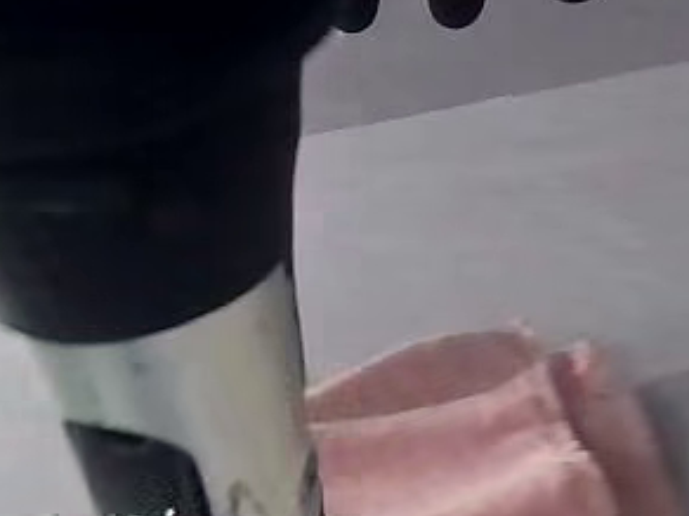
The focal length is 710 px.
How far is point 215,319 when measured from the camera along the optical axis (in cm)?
7.7

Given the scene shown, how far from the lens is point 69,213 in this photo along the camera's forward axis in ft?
0.202

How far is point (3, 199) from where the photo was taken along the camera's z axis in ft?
0.199

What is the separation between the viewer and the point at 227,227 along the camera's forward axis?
0.226ft

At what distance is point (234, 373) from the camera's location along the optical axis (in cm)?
9.9

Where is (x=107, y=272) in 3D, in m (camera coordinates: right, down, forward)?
(-0.022, 0.001, 0.067)

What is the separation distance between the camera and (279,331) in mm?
101

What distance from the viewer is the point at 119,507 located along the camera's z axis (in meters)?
0.124

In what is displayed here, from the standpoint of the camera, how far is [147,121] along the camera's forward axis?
5.5 cm

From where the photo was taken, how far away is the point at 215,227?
0.068 metres
